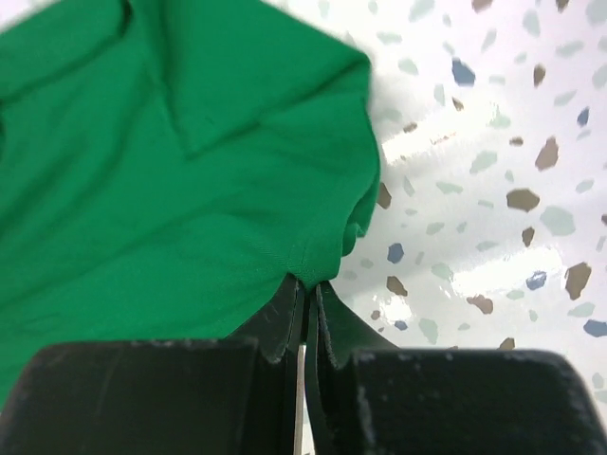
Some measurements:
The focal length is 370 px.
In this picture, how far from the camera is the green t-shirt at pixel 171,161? around 31.6cm
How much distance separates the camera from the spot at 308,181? around 28.5cm
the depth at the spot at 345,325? around 8.9cm
